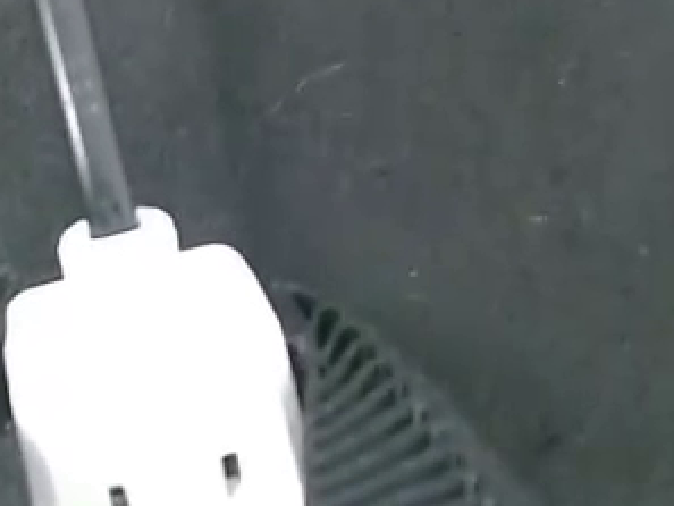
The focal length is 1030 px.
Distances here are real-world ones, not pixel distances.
From the point at 82,48 to the point at 470,105 it is 5.9 cm.
The distance from the point at 37,271 to the point at 48,132 is 1.8 cm.
The camera is separated from the point at 82,48 by 11.0 cm.
The point at 48,132 lies at roughly 12.8 cm from the camera.
Measured from the camera, the point at 661,357 is 16.0 cm away.
The real-world distance between the point at 327,243 and the point at 661,357 is approximately 5.4 cm.
